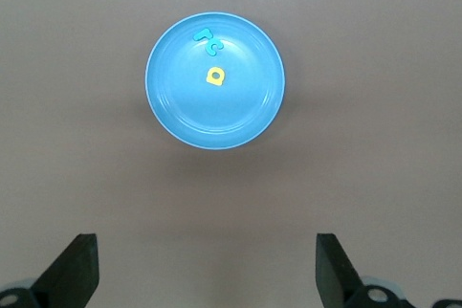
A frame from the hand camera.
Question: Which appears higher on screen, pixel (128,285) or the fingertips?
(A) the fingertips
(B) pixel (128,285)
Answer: A

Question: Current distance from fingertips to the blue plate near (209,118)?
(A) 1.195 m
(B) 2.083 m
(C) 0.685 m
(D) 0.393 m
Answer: D

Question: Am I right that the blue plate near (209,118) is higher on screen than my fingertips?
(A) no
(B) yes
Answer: B

